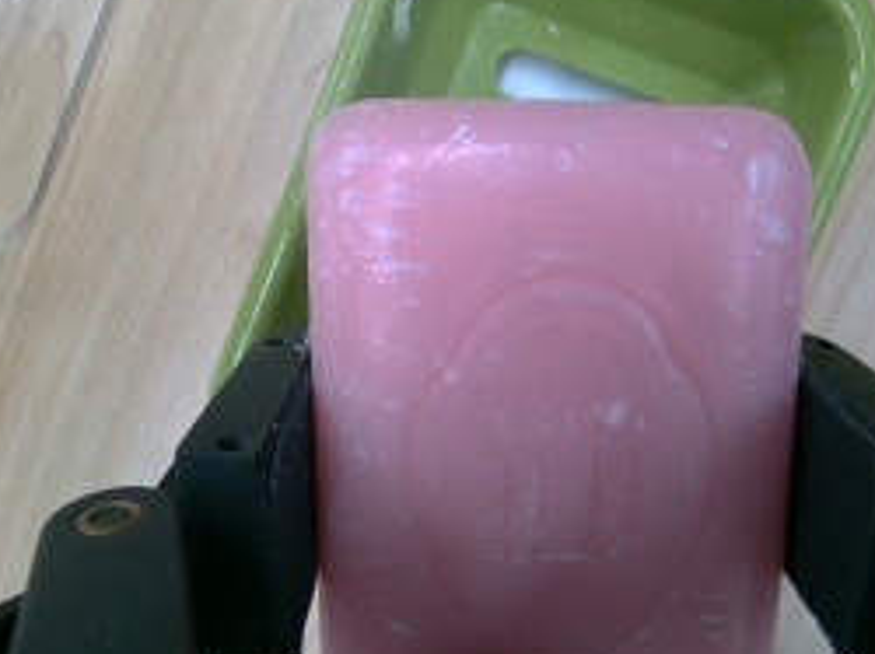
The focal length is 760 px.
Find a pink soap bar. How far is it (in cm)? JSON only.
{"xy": [558, 250], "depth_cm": 7.7}
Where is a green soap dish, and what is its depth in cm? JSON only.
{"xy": [666, 26], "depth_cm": 14.9}
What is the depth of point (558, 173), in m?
0.08
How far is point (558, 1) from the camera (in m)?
0.15
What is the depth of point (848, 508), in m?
0.08
